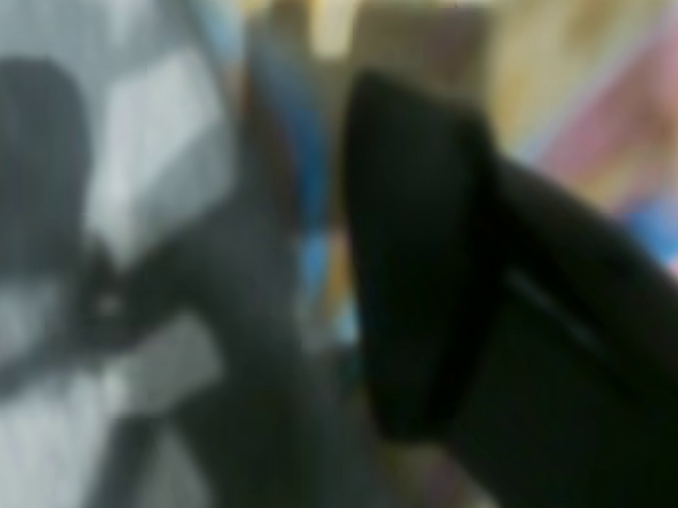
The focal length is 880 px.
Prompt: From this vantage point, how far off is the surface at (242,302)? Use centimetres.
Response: 15.6 centimetres

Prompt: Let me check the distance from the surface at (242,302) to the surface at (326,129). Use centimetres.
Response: 3.3 centimetres

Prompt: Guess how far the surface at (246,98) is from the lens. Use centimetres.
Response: 14.8 centimetres

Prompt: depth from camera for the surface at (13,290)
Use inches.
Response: 5.6 inches

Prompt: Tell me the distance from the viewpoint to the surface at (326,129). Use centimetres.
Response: 15.4 centimetres

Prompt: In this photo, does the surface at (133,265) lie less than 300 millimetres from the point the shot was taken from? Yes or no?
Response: yes

